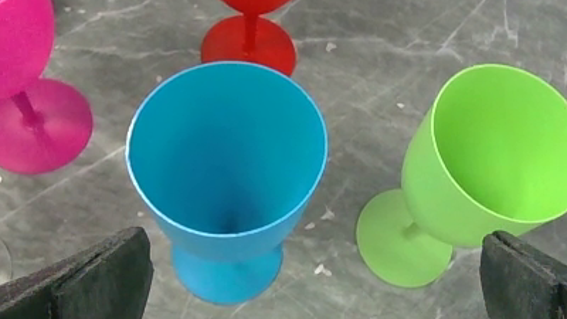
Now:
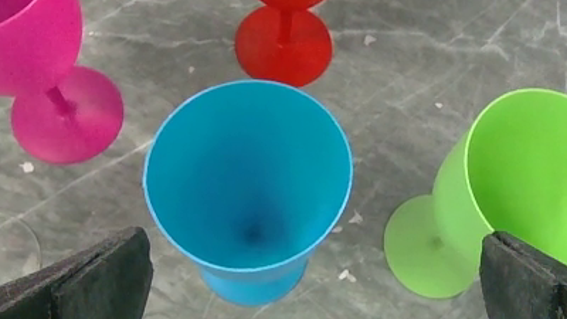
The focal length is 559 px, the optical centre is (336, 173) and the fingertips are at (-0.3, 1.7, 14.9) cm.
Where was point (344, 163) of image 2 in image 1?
[319, 136]
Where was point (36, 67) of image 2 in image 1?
[7, 66]
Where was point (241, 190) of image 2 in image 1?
[217, 181]
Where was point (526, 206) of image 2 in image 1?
[491, 184]
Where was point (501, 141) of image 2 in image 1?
[463, 116]
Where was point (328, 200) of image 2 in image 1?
[302, 180]
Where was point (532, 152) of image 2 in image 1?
[492, 129]
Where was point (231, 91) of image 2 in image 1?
[206, 72]
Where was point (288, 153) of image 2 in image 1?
[262, 139]
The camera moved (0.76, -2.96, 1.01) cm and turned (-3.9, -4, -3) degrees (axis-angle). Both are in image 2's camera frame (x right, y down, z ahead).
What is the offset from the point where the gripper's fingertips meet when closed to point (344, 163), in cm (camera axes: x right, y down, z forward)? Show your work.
In image 1: (319, 136)
Lens distortion: small
Without the rotation = (319, 136) rotated by (3.9, 4, 3) degrees = (361, 98)
Parallax in y = 98 - 163 = -65 px
Pixels from centre = 98 - 173 = -75 px
Depth = (focal length × move down - pixels from centre × move ahead) / parallax = (559 × (-2.96) - (-75) × 1.01) / (-65) = (-1654.64 - (-75.75)) / (-65) = -1578.89 / (-65) = 24.3 cm
Right of the camera = (x - centre x) × depth / focal length = (344 - 336) × 24.3 / 559 = 0.3 cm
Down from the camera = (y - centre y) × depth / focal length = (163 - 173) × 24.3 / 559 = -0.4 cm
From the fingertips = (right, down, depth) - fingertips = (0.3, -0.4, 24.3) - (-0.3, 1.7, 14.9) = (0.6, -2.1, 9.4) cm
Between the fingers? no
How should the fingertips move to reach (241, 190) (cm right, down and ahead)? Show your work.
In image 1: (217, 181)
Lens distortion: small
Without the rotation = (217, 181) rotated by (3.9, 4, 3) degrees = (258, 138)
Parallax in y = 138 - 190 = -52 px
Pixels from centre = 138 - 173 = -35 px
Depth = (focal length × move down - pixels from centre × move ahead) / parallax = (559 × (-2.96) - (-35) × 1.01) / (-52) = (-1654.64 - (-35.35)) / (-52) = -1619.29 / (-52) = 31.1 cm
Right of the camera = (x - centre x) × depth / focal length = (241 - 336) × 31.1 / 559 = -5.3 cm
Down from the camera = (y - centre y) × depth / focal length = (190 - 173) × 31.1 / 559 = 0.9 cm
From the fingertips = (right, down, depth) - fingertips = (-5.3, 0.9, 31.1) - (-0.3, 1.7, 14.9) = (-5.0, -0.8, 16.2) cm
Between the fingers? no
